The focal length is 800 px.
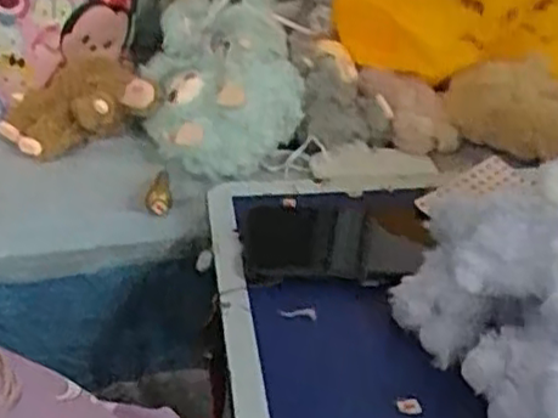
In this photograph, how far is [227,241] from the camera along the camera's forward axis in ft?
1.869

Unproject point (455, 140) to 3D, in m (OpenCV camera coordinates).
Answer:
(0.157, -0.061, 0.714)

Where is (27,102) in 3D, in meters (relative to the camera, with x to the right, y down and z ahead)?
(-0.219, -0.092, 0.705)

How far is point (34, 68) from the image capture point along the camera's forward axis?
2.323ft

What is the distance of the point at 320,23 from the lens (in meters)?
0.765

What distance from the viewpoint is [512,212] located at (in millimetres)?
454

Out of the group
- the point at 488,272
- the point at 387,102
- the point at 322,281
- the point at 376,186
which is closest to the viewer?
the point at 488,272

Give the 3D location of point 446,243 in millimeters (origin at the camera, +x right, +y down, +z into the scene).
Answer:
(104, 22, 497)

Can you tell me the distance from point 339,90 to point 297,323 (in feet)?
0.922

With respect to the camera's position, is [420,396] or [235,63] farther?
[235,63]

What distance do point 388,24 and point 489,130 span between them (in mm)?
132

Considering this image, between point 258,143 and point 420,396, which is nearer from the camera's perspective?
point 420,396

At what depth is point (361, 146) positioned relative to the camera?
69.5 centimetres

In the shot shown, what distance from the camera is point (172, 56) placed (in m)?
0.771

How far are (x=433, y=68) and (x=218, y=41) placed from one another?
19.7 centimetres

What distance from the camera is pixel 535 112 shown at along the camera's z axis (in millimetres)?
690

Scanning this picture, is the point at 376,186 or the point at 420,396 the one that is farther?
the point at 376,186

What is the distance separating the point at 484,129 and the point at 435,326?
286mm

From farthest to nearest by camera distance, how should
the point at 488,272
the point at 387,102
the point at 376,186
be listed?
1. the point at 387,102
2. the point at 376,186
3. the point at 488,272

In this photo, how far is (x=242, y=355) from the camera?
483mm

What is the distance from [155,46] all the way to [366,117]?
0.237 m

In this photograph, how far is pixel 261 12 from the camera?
0.719 metres

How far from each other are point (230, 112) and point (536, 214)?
28.9cm
